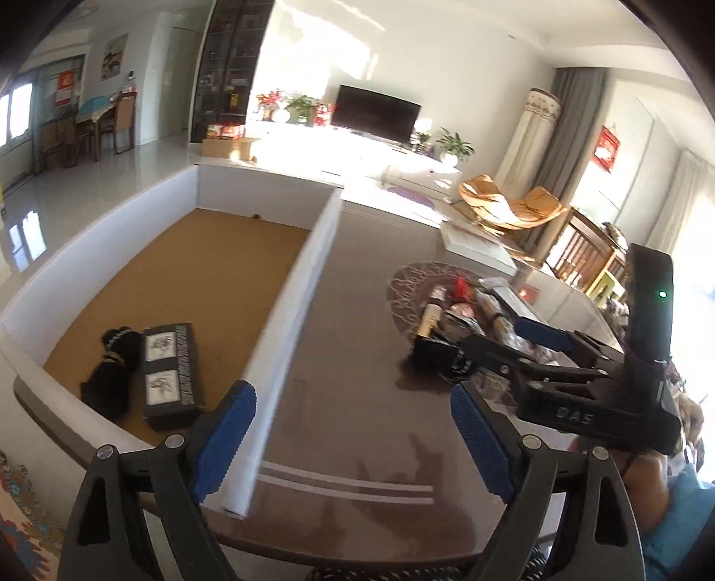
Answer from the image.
Q1. Give the depth of point (278,311) relative to the camera. (in cm) A rough figure will do.
A1. Close to 20 centimetres.

Q2. Give the depth of point (489,508) relative to the camera. (in cm) A rough figure will do.
A2. Close to 20 centimetres.

Q3. Give the depth of point (137,382) relative to the camera. (in cm) A rough figure will do.
A3. Close to 20 centimetres.

Q4. Give the depth of point (460,390) relative to the camera. (in cm) A rough figure will do.
A4. Close to 10 centimetres.

Q5. Give the depth of point (188,372) relative to the camera. (in cm) A rough figure will do.
A5. Close to 20 centimetres.

Q6. Give the depth of point (579,351) relative to the camera. (in cm) A rough figure will do.
A6. Close to 16 centimetres.

Q7. i need the depth for point (250,174)
(in cm) A rough figure will do.
A7. I'd say 42 centimetres.

